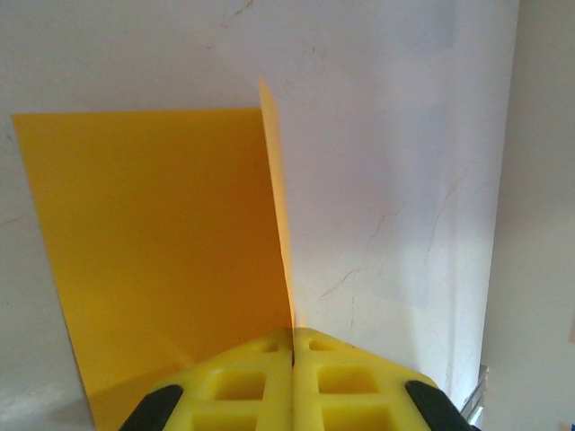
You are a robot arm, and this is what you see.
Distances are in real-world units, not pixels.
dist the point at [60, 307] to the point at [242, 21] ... 12.0 centimetres
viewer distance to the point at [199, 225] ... 13.0 centimetres
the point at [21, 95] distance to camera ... 8.9 centimetres
